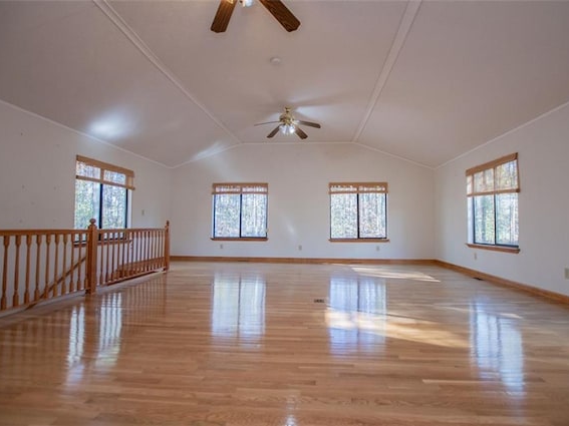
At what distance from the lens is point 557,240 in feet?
12.4

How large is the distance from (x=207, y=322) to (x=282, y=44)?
324 centimetres

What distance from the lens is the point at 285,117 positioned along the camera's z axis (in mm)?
5229

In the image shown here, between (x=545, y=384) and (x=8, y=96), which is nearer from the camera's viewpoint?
(x=545, y=384)

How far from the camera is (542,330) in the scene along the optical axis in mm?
2729

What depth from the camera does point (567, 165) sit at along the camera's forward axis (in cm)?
362

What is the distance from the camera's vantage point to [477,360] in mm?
2138

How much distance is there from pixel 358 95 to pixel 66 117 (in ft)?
15.0

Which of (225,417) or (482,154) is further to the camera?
(482,154)

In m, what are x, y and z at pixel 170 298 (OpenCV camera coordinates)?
(-1.51, 1.13, 4.04)

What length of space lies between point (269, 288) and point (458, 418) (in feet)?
11.2

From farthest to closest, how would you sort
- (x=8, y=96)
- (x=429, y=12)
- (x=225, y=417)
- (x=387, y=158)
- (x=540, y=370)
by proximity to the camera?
(x=387, y=158), (x=8, y=96), (x=429, y=12), (x=540, y=370), (x=225, y=417)

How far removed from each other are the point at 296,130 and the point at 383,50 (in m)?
2.19

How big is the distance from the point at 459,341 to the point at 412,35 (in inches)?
120

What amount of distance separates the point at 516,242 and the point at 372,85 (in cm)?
334

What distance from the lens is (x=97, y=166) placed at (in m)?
5.78

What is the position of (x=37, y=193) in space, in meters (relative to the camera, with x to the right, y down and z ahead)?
(-3.64, -0.28, 4.55)

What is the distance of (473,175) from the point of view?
5.79 meters

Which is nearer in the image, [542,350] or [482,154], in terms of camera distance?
[542,350]

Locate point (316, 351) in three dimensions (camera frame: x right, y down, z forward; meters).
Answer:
(0.26, 1.08, 2.34)

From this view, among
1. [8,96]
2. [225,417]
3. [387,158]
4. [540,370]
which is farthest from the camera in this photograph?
[387,158]

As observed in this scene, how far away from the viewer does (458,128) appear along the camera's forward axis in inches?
199

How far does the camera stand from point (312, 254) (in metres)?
7.87
